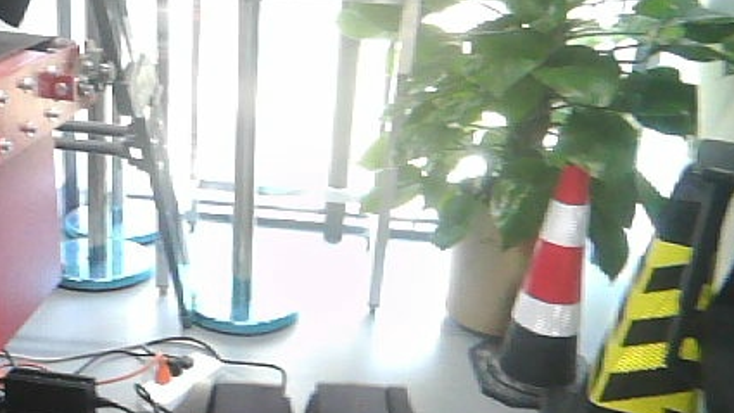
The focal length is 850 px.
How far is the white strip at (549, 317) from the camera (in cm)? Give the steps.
Actual span ≈ 13.4 cm
Endpoints: (513, 309), (578, 324)
Span in pixels = sqrt((578 - 513)^2 + (324 - 309)^2) = 67 px
Depth = focal length * actual span / span in pixels = 850 * 13.4 / 67 = 170.0 cm
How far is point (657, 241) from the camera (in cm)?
147.0
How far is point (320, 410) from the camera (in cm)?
10.5
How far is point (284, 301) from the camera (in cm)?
212.8
